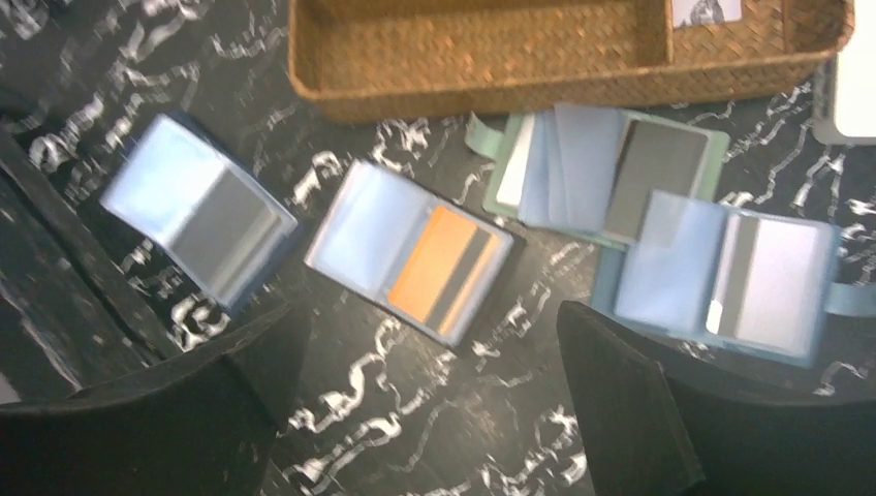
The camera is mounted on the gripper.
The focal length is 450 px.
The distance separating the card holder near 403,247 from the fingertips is 21cm.
